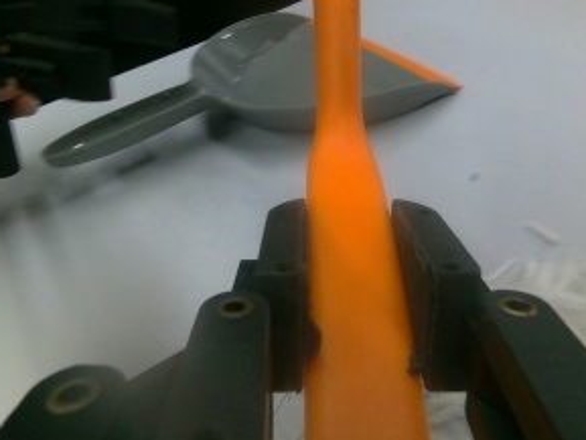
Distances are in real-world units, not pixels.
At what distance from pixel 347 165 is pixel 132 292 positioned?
0.535 ft

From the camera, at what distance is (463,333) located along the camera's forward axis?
0.08 meters

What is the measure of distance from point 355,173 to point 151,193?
205mm

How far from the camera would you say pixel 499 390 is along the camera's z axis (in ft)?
0.20

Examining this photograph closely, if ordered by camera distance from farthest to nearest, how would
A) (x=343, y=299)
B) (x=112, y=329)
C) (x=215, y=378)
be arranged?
1. (x=112, y=329)
2. (x=343, y=299)
3. (x=215, y=378)

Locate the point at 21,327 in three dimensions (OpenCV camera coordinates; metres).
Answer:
(-0.137, 0.054, 0.227)

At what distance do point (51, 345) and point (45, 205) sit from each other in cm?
11.6

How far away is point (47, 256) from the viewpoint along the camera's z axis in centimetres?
26.0

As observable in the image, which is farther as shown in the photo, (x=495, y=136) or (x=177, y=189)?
(x=177, y=189)

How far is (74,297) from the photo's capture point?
234 millimetres

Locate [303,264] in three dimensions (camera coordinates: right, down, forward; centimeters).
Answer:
(0.2, 0.8, 8.1)

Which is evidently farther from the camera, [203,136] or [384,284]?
[203,136]

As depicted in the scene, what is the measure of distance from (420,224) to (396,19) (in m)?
0.35

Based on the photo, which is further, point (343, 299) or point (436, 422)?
point (436, 422)

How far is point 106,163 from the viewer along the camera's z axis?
1.035ft

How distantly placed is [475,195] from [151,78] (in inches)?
12.07

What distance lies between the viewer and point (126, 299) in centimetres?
22.6

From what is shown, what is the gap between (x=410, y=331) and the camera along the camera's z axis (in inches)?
3.29

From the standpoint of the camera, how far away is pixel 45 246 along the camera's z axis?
0.27 m

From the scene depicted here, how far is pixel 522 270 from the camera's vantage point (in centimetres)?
18.9

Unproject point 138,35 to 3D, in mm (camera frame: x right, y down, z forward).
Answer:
(-91, -110, 262)

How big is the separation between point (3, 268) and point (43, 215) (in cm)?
4.2

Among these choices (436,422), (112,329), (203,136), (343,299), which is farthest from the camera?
(203,136)
